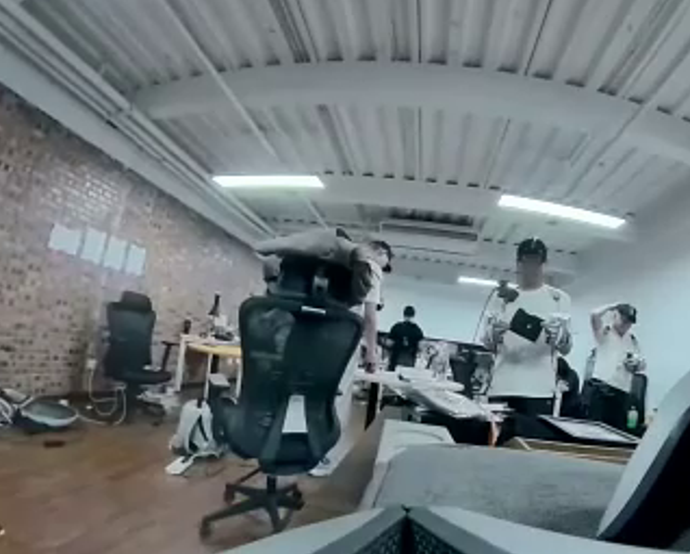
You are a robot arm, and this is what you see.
At which pixel can you see an office chair, and how far away, in feet?
(289, 400), 4.1 feet
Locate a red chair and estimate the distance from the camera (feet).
I don't see any red chair in this image.
